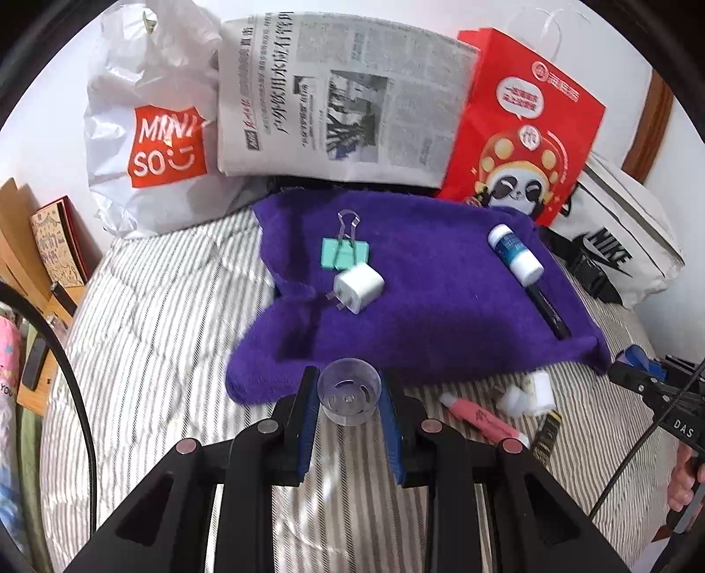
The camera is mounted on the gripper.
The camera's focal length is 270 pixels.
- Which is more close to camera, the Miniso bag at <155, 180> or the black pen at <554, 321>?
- The Miniso bag.
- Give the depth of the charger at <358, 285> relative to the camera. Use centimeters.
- 20.9 centimeters.
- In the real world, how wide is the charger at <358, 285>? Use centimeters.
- 3.8 centimeters.
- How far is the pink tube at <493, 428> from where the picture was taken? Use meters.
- 0.166 meters.
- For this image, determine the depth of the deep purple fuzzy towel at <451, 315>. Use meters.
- 0.234 meters.
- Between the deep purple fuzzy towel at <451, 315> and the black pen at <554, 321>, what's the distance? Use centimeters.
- 13.5 centimeters.
